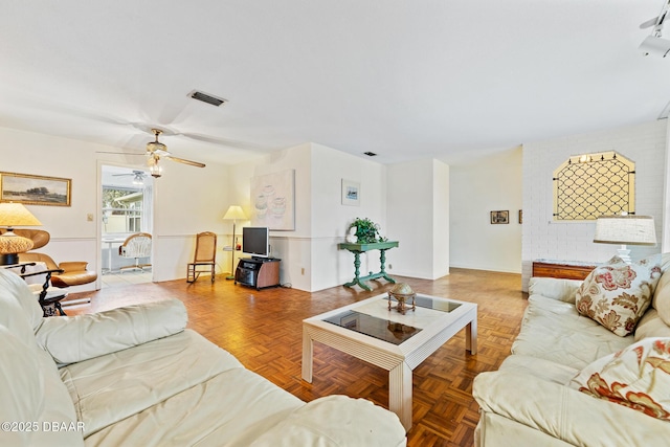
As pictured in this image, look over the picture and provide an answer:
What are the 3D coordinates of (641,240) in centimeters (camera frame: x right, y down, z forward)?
(235, 13, 221)

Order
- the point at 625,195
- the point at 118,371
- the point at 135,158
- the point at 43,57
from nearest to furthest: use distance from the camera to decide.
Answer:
the point at 118,371 < the point at 43,57 < the point at 625,195 < the point at 135,158

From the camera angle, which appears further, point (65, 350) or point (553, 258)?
point (553, 258)

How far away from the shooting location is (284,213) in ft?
15.6

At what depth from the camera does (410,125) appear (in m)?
3.62

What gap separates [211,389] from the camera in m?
1.06

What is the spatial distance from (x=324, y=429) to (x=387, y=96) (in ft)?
9.16

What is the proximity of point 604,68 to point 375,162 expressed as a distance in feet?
12.1

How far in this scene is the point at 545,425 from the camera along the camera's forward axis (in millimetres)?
731

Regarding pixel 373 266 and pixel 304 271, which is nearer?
pixel 304 271

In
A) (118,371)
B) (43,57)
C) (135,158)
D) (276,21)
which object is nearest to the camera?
(118,371)

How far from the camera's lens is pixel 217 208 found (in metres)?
5.91

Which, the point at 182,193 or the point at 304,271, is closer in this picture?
the point at 304,271

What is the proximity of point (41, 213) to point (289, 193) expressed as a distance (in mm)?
3427

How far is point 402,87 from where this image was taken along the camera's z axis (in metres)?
2.62

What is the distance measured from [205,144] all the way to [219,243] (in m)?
2.24

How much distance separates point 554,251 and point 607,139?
1.60 m

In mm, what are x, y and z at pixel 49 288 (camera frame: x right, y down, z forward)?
(-2742, 624, 2771)

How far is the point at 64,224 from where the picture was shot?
4160mm

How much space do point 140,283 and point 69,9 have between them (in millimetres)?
4374

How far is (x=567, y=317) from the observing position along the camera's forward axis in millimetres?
1842

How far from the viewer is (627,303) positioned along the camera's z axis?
159 centimetres

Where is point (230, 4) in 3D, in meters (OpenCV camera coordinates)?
(-0.60, -1.26, 1.66)
